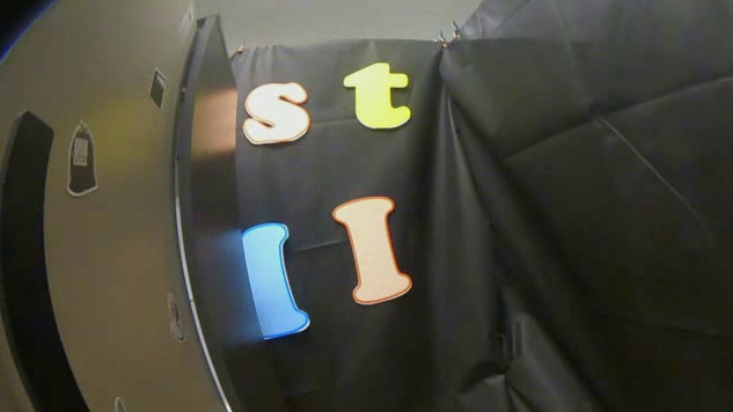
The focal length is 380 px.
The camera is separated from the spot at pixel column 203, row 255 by 387 mm.
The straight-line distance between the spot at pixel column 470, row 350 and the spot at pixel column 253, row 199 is 748 mm.
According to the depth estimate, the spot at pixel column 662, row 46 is 324 mm from the camera.
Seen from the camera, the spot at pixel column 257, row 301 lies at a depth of 818 mm.
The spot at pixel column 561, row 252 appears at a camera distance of 639 mm.
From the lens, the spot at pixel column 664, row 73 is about 331 mm away.
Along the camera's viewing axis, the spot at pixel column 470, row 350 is 908 mm out.
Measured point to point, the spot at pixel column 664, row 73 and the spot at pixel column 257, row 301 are 906 mm apart.
